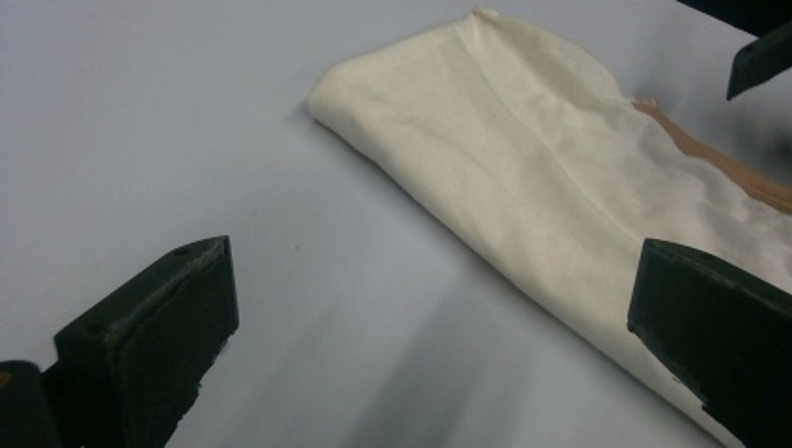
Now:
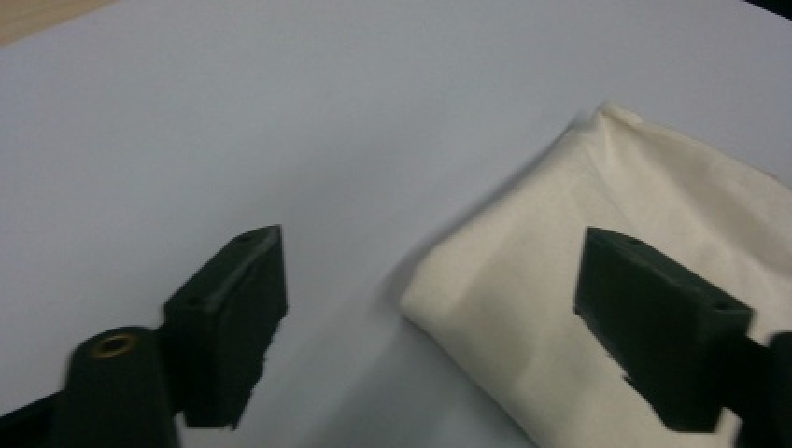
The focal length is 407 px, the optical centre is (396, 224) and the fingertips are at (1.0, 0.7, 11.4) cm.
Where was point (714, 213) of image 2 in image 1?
[545, 74]
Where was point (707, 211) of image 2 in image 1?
[540, 73]
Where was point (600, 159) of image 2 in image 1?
[467, 38]
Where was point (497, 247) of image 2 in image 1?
[381, 68]
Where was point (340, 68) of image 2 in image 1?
out of view
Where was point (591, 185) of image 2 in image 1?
[453, 44]
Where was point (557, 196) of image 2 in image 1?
[426, 46]
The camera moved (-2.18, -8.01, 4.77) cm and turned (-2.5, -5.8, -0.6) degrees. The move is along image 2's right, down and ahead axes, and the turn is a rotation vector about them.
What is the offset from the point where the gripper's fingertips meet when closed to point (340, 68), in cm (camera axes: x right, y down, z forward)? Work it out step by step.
Match in image 1: out of view, so can't triangulate
Depth ≈ 19.3 cm
Right of the camera = (x − centre x) × depth / focal length = (340 − 396) × 19.3 / 407 = -2.7 cm
Down from the camera = (y − centre y) × depth / focal length = (68 − 224) × 19.3 / 407 = -7.4 cm
From the fingertips = (right, down, depth) − fingertips = (-2.7, -7.4, 19.3) − (1.0, 0.7, 11.4) = (-3.7, -8.1, 7.9) cm
Is that point where the fingertips would close? no
